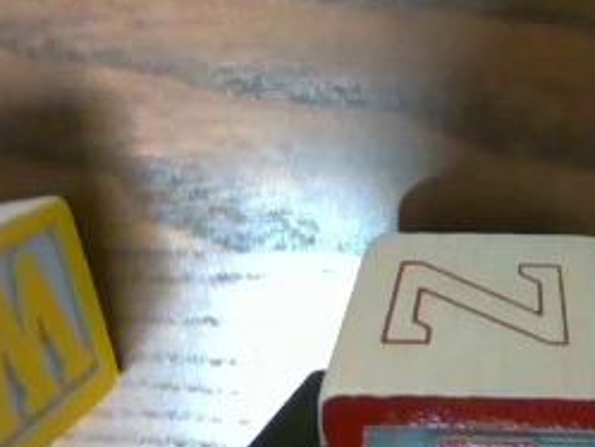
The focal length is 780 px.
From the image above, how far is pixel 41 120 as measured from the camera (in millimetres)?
117

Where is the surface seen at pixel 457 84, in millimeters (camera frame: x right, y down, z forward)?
(20, -17, 96)

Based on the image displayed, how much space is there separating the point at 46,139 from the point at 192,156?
0.070 ft

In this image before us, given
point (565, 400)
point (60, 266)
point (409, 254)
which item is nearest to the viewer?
point (565, 400)

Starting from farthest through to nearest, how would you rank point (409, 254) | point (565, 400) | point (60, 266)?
point (60, 266) > point (409, 254) > point (565, 400)

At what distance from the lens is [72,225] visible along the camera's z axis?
119 millimetres

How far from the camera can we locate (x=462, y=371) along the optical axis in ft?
0.236

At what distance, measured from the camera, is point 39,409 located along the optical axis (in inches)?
4.28

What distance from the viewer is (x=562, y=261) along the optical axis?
0.284 ft

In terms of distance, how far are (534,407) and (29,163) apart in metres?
0.081

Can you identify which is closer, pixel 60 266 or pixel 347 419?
pixel 347 419

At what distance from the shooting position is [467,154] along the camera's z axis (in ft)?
0.322

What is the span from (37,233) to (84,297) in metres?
0.012

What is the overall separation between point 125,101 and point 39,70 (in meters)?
0.013

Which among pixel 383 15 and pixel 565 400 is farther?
pixel 383 15

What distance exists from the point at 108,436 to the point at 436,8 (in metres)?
0.082

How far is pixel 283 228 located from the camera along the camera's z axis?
11.0 cm

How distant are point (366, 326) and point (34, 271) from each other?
1.97 inches

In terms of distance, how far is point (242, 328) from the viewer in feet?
0.383

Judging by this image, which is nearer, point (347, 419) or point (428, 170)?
point (347, 419)

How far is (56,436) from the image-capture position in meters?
0.111

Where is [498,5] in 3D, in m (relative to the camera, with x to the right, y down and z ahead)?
(0.024, -0.027, 0.091)

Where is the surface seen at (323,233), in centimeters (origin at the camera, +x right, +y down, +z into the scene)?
(0.4, 0.1, 10.8)
